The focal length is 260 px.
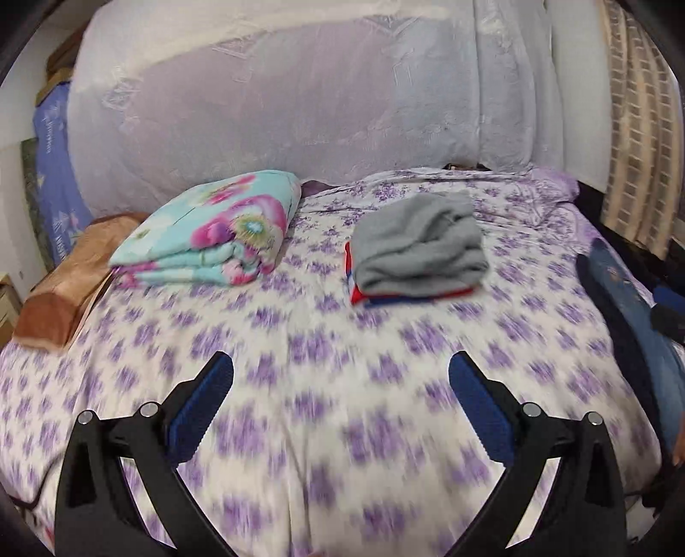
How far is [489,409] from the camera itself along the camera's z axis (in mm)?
70

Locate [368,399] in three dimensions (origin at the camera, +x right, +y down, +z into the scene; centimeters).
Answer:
(3.2, 13.8, 28.9)

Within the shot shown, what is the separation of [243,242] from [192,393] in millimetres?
416

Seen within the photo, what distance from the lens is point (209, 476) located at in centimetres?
19.3

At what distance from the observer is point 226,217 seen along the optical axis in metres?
0.480

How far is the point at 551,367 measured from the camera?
27.9cm

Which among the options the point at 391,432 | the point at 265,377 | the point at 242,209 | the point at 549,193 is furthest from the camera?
the point at 549,193

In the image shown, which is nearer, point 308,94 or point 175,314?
point 175,314

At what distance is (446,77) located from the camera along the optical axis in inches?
22.55

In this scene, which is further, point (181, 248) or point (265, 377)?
point (181, 248)

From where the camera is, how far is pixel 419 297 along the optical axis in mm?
435

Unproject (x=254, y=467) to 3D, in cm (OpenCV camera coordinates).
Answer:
(-8.8, 18.8, 20.9)

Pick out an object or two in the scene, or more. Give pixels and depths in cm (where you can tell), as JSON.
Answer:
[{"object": "checked curtain", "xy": [638, 128]}, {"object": "brown pillow", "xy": [69, 287]}, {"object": "pale cloth-covered headboard", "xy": [299, 99], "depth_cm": 64.4}, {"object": "purple-flowered sheet", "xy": [299, 385], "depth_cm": 30.7}, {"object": "folded grey pants", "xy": [418, 249], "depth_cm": 39.7}, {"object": "folded floral blanket", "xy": [215, 232], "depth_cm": 45.3}]

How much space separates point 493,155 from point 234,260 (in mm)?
832

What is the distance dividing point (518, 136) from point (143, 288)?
1.197 meters

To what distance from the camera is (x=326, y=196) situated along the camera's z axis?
79.4 centimetres

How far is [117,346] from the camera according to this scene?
1.100 feet

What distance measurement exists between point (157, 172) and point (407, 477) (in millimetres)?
1030
